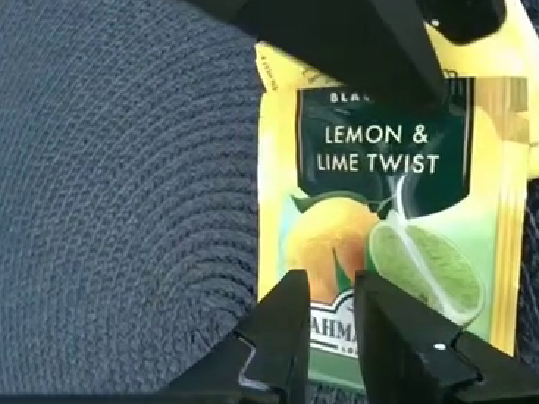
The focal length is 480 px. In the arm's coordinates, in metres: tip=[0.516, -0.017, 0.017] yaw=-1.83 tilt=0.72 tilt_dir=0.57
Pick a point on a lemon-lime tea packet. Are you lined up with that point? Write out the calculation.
Lemon-lime tea packet: pixel (392, 225)
Spot straight below the gripper: (340, 297)
Error right in the image ≈ 0.012 m
Error up in the image ≈ 0.016 m
Image right, in the arm's axes = (cos(yaw), sin(yaw)) = (cos(-1.83), sin(-1.83)) = (-0.256, -0.967)
Image up, in the arm's axes = (-sin(yaw), cos(yaw)) = (0.967, -0.256)
Move = error right × image right + error up × image up = 0.012 × (-0.256, -0.967) + 0.016 × (0.967, -0.256) = (0.012, -0.016) m
Goal = tip + move = (0.516, -0.017) + (0.012, -0.016) = (0.528, -0.033) m
Length of the move = √(0.012² + (-0.016)²) = 0.02000 m
Lined up (within 0.02 m)? 0.02000 ≥ 0.02, so no
